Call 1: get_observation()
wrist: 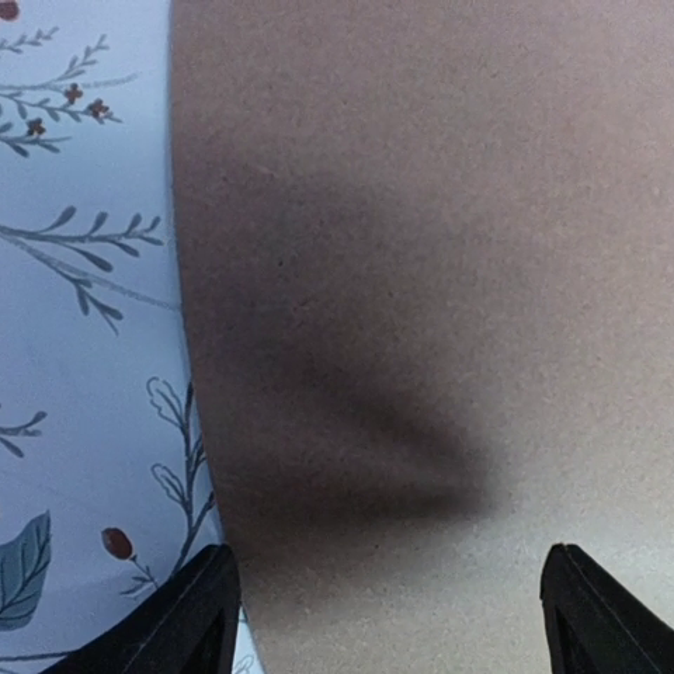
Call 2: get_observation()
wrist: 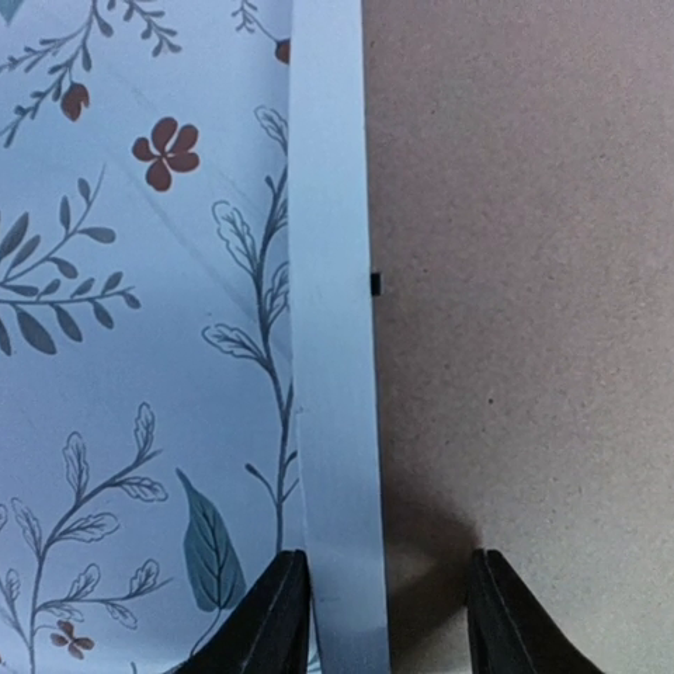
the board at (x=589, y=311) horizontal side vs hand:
right
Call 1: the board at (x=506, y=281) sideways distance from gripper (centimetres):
right: 2.7
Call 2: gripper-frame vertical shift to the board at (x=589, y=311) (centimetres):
up: 4.6
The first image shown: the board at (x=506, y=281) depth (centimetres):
10.8
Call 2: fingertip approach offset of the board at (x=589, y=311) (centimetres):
3.5
